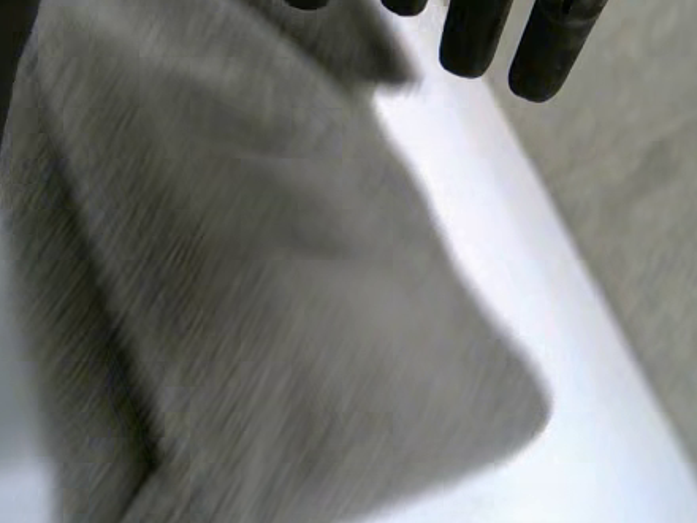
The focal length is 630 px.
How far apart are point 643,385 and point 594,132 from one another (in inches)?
10.10

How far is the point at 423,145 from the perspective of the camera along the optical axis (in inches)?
19.31

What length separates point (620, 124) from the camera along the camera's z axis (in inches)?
25.78

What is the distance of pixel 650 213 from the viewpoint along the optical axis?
2.097 feet

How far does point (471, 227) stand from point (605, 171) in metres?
0.25

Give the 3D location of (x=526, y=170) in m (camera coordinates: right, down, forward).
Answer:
(0.186, -0.097, 0.674)

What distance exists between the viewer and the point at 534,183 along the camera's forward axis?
0.68 m

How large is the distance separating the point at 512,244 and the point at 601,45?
11.07 inches

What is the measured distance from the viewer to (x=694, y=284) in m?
0.62

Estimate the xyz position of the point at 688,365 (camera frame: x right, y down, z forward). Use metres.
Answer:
(0.316, 0.096, 0.620)

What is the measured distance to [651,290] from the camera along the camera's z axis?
0.64 meters

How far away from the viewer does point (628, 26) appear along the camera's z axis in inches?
25.68

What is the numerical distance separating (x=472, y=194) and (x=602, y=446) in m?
0.21

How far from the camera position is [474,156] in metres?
0.57

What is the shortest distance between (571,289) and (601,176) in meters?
0.14

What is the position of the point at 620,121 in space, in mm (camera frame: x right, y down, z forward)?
(275, -143, 655)

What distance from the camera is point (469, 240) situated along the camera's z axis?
47.1cm

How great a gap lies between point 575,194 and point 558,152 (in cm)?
4.9
